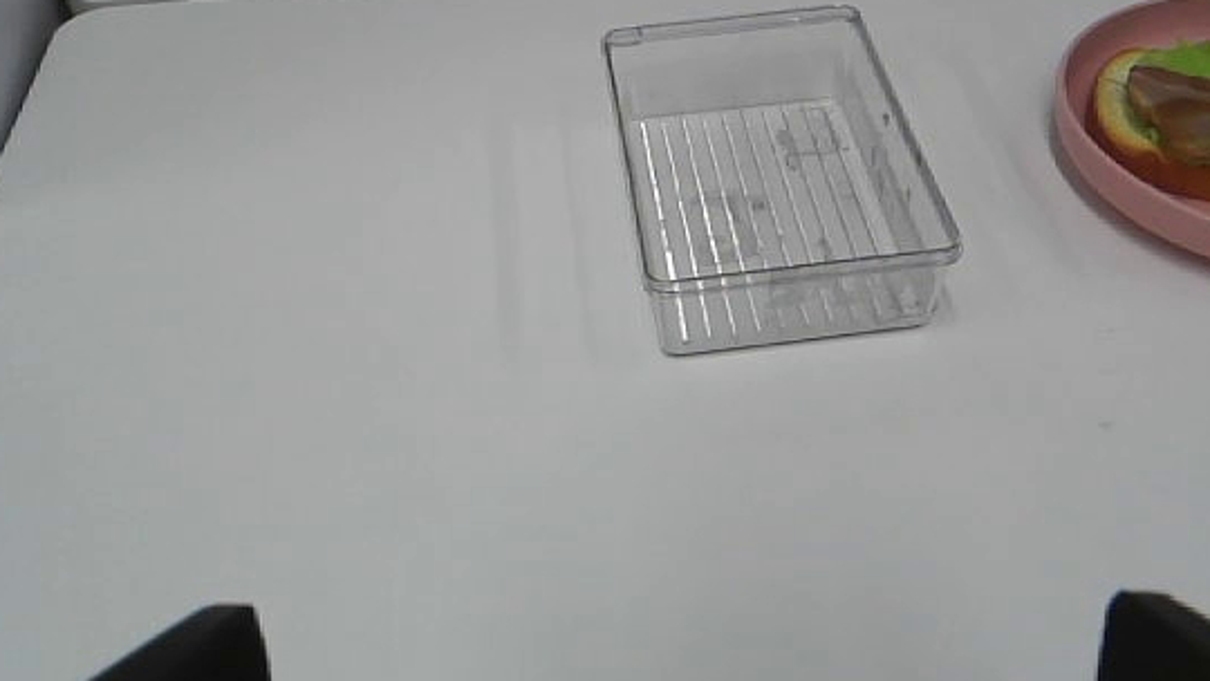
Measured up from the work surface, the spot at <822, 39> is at 3.6 cm.
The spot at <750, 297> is 2.6 cm above the work surface.
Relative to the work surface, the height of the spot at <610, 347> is 0.0 cm.
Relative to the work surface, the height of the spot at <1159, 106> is 3.5 cm.
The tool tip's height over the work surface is 24.6 cm.
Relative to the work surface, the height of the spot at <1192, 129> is 3.5 cm.
